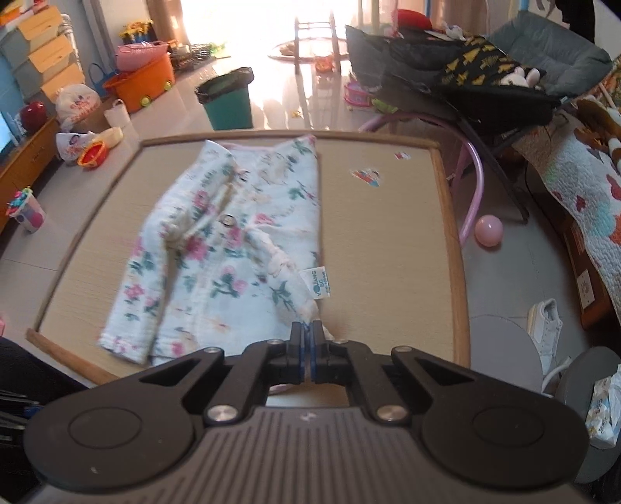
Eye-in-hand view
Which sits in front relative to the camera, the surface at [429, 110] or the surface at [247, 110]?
surface at [429, 110]
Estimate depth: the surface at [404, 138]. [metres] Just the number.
0.365
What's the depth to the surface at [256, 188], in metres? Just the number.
0.300
